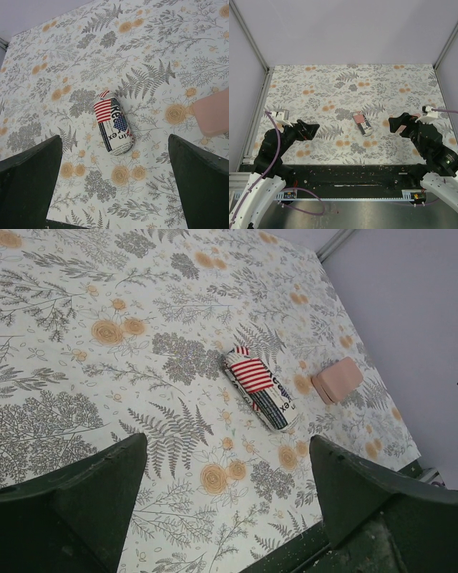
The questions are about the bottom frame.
Q: how far are the fingertips from the flag case at pixel (259, 387)? I need it in centimeters. Round it. 29 centimetres
